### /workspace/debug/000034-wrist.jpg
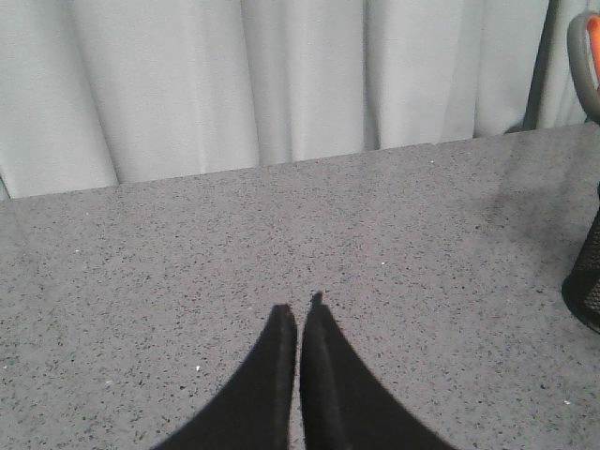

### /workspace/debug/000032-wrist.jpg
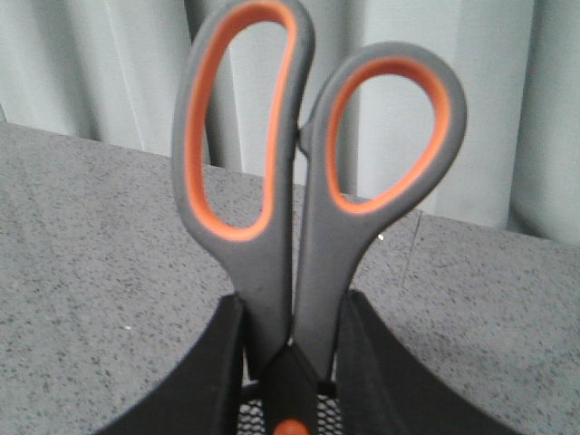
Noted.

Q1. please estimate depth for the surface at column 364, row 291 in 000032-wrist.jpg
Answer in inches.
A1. 12.1 in

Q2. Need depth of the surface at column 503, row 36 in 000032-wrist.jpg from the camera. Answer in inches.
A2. 12.0 in

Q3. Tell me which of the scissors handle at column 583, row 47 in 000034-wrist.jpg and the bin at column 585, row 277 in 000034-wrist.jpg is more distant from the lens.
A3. the bin

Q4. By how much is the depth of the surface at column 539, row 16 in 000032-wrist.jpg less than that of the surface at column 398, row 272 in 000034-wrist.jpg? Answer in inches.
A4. 2.7 in

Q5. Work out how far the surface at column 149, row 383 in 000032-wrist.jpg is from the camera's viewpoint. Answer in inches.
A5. 9.7 in

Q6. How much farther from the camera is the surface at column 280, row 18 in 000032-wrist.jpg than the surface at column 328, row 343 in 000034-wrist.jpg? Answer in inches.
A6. 1.0 in

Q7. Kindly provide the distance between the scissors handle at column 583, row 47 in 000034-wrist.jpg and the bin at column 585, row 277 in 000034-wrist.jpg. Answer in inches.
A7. 8.4 in

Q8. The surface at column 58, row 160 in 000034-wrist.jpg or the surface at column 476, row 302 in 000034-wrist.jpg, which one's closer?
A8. the surface at column 476, row 302 in 000034-wrist.jpg

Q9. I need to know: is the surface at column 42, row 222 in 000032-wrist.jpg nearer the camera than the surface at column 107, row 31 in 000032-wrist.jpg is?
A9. yes

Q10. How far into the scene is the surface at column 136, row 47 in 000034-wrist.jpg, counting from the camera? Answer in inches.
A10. 17.8 in

